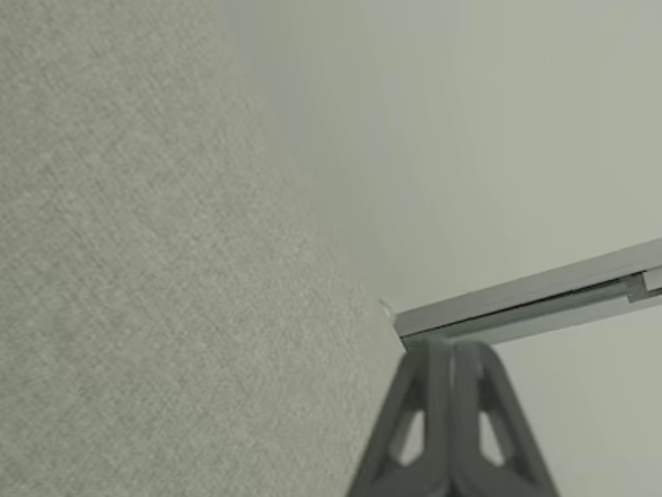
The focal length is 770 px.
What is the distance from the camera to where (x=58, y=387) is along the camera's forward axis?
212mm

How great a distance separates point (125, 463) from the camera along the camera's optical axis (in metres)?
0.222

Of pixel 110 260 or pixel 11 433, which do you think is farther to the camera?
pixel 110 260

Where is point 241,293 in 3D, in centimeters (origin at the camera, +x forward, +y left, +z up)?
(30.1, 3.2, -1.7)

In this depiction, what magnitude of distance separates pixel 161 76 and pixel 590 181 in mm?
469

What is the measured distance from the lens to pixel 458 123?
0.686 metres

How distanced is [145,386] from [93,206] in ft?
0.185

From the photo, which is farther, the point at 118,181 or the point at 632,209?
the point at 632,209

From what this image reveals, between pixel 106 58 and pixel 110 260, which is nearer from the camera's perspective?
pixel 110 260

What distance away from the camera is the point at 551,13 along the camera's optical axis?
2.046 ft

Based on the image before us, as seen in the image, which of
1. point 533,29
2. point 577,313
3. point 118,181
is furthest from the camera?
point 577,313

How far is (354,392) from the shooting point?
36.1 centimetres

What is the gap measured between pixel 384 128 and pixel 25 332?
0.533 meters

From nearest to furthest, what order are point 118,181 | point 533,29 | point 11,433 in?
point 11,433, point 118,181, point 533,29

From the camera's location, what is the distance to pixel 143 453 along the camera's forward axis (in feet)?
0.752

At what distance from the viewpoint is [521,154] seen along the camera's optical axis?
0.680 m

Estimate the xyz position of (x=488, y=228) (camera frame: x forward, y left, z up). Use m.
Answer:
(0.720, -0.152, 0.020)

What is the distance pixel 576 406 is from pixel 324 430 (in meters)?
0.527

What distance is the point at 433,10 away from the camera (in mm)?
653

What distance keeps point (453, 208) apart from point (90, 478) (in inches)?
21.69

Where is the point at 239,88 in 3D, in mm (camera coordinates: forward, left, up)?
(366, 39, 72)

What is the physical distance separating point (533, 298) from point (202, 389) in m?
0.537

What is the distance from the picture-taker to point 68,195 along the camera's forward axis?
0.240m
